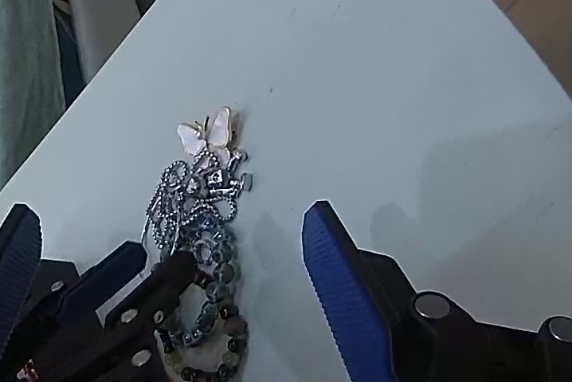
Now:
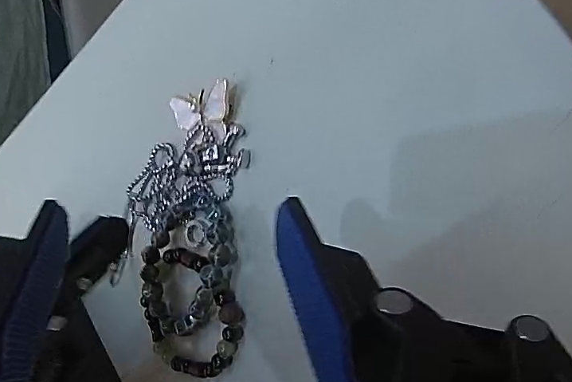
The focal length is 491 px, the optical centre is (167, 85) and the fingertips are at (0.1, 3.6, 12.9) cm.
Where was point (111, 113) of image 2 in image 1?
[124, 138]
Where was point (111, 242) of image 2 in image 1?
[133, 265]
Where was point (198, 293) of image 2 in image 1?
[204, 308]
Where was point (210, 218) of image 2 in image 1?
[215, 239]
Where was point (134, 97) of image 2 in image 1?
[147, 121]
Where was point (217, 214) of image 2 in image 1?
[222, 234]
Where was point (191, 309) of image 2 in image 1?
[198, 322]
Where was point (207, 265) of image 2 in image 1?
[212, 283]
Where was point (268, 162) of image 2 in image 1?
[270, 184]
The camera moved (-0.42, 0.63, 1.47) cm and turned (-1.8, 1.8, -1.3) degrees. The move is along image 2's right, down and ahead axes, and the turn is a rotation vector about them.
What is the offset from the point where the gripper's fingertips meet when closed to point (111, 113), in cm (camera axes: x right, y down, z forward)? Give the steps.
Same point in image 1: (124, 138)
Lens distortion: small
Without the rotation = (124, 138) rotated by (1.8, -1.8, 1.3) degrees = (108, 121)
Disparity in y = 121 − 113 = 8 px, too small to triangulate
Estimated depth ≈ 30.9 cm
Right of the camera = (x − centre x) × depth / focal length = (111 − 167) × 30.9 / 491 = -3.5 cm
Down from the camera = (y − centre y) × depth / focal length = (113 − 85) × 30.9 / 491 = 1.8 cm
Offset = (right, down, depth) − fingertips = (-3.5, 1.8, 30.9) − (0.1, 3.6, 12.9) = (-3.6, -1.8, 18.0) cm
Would closing now pinch that exact spot? no
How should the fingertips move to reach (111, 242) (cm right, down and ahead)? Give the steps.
Same point in image 1: (133, 265)
Lens distortion: small
Without the rotation = (133, 265) rotated by (1.8, -1.8, 1.3) degrees = (114, 247)
Disparity in y = 247 − 242 = 5 px, too small to triangulate
Estimated depth ≈ 21.0 cm
Right of the camera ≈ -2.5 cm
Down from the camera ≈ 7.0 cm
Offset = (right, down, depth) − fingertips = (-2.5, 7.0, 21.0) − (0.1, 3.6, 12.9) = (-2.6, 3.4, 8.1) cm
Would closing now pinch that exact spot? no
